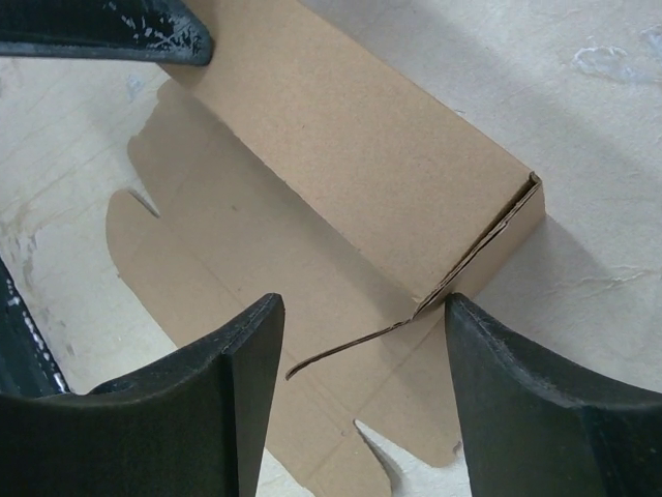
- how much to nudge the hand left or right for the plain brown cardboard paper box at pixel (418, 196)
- right by 1.6 centimetres
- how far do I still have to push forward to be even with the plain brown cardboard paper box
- 0.8 centimetres
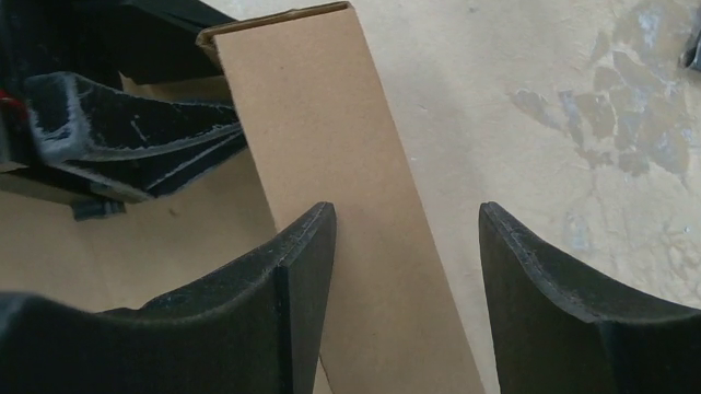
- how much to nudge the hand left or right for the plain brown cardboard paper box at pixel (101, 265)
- left by 15.2 centimetres
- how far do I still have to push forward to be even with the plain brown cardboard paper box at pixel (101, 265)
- 2.5 centimetres
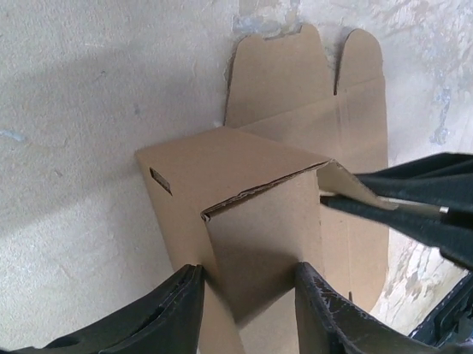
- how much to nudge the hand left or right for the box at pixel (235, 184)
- left by 0.4 centimetres
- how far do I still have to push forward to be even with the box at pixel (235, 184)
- 1.4 centimetres
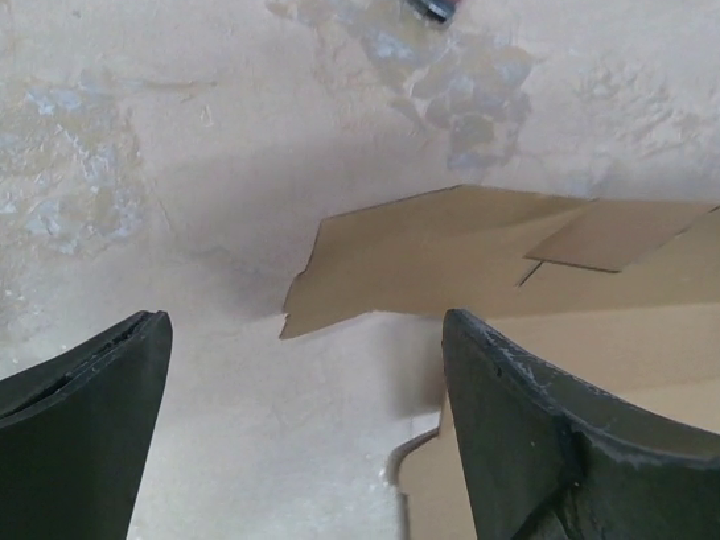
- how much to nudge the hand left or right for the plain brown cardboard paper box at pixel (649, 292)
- right by 17.5 centimetres
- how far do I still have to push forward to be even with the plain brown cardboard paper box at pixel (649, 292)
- 9.4 centimetres
